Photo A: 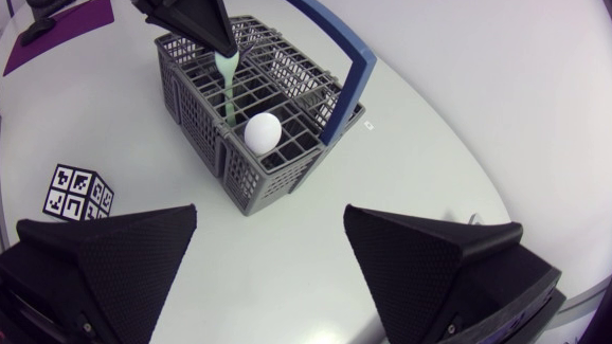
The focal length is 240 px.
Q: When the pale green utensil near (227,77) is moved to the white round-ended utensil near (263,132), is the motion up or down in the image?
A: Down.
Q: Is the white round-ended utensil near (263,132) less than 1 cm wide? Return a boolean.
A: False
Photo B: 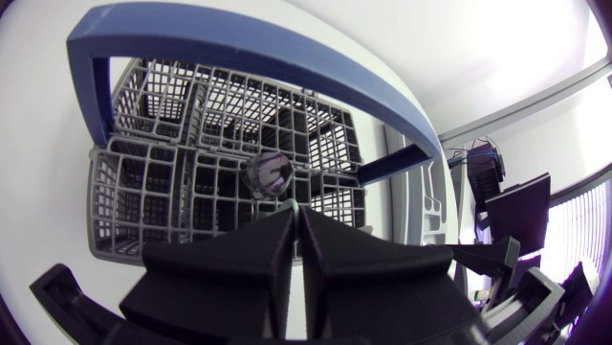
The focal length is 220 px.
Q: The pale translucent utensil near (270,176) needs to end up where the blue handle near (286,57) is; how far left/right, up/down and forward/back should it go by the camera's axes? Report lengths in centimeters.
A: Right 1.2 cm, up 3.8 cm and back 6.7 cm.
